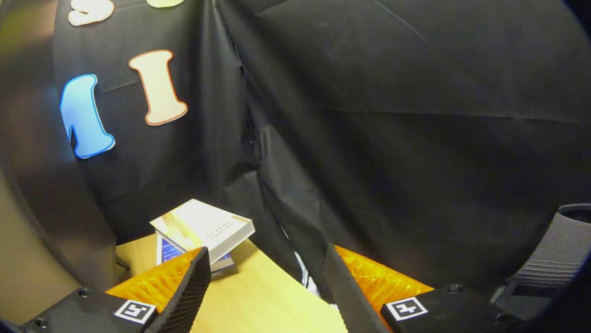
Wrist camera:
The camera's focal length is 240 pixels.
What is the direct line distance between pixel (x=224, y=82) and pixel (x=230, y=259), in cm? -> 72 centimeters.
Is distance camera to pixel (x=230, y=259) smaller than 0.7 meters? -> Yes.
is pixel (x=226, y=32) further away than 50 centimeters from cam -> Yes.
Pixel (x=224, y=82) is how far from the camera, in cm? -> 83 centimeters.
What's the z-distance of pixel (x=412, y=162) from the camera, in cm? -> 49 centimeters.
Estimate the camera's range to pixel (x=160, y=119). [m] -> 0.72 meters.
